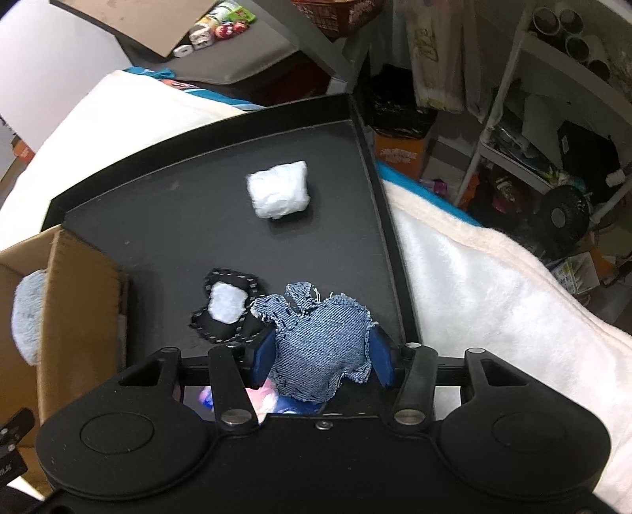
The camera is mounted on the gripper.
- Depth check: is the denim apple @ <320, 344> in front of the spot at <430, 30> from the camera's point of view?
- yes
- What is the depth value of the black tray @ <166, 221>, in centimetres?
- ~24 centimetres
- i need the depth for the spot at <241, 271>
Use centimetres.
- ~22 centimetres
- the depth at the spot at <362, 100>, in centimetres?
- ~60 centimetres
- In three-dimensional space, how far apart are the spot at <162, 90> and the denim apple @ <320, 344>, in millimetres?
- ~442 millimetres
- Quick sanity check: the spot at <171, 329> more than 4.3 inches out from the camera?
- yes
